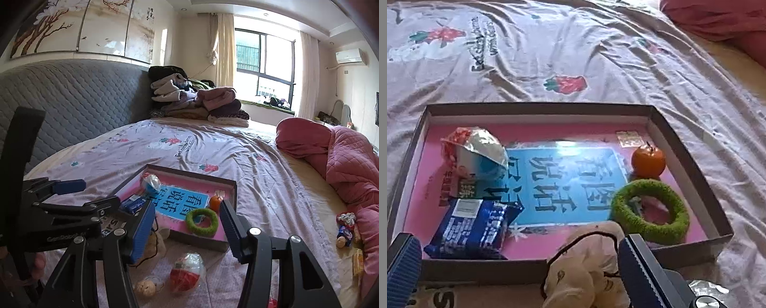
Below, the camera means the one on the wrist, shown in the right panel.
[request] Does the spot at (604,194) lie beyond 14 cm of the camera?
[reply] yes
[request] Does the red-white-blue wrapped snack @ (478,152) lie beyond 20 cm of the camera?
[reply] yes
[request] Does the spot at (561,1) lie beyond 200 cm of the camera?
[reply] no
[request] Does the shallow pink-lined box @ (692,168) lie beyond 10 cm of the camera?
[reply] yes
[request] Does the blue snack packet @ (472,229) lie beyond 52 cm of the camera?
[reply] no
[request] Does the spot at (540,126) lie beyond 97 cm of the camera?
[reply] no
